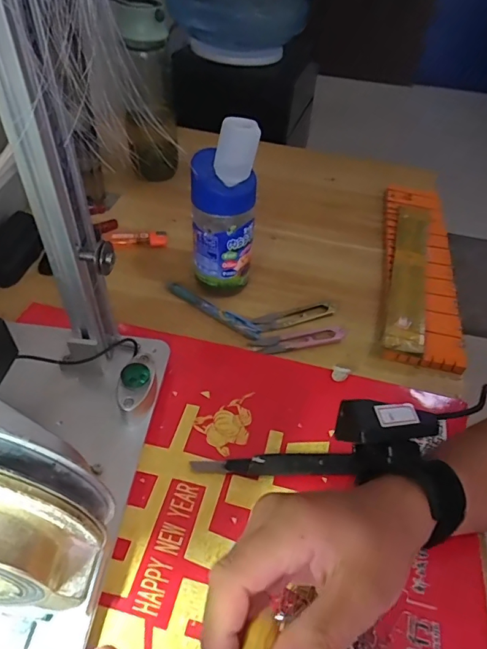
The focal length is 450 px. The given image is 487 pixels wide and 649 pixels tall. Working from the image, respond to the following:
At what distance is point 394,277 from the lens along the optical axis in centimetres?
53.5

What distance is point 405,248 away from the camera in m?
0.563

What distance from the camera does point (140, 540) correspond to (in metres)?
0.331

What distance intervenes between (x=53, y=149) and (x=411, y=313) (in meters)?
0.478

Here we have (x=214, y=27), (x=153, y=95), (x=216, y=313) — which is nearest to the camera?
(x=216, y=313)

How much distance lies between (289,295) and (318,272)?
55 millimetres

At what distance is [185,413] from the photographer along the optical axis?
0.408 metres

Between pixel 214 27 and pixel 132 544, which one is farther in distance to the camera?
pixel 214 27

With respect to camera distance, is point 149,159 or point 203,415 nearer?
point 203,415

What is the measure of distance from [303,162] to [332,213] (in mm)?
126

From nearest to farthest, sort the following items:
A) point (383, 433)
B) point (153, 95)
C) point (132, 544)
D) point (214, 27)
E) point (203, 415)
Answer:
point (383, 433)
point (132, 544)
point (203, 415)
point (153, 95)
point (214, 27)

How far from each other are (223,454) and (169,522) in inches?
2.76

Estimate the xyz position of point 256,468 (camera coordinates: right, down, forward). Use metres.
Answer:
(0.011, 0.118, 0.366)

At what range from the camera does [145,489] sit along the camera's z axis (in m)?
0.360

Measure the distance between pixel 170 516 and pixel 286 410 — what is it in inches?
5.42

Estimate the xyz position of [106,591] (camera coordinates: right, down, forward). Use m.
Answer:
(-0.093, 0.183, 0.308)

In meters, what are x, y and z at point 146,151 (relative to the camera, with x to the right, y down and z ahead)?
(-0.141, -0.252, 0.661)

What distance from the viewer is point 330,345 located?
47.0 cm

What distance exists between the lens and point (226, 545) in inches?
13.13

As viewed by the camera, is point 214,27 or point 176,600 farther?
point 214,27

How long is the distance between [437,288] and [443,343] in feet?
0.297

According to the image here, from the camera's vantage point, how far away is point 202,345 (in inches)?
18.36

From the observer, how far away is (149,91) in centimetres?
60.7
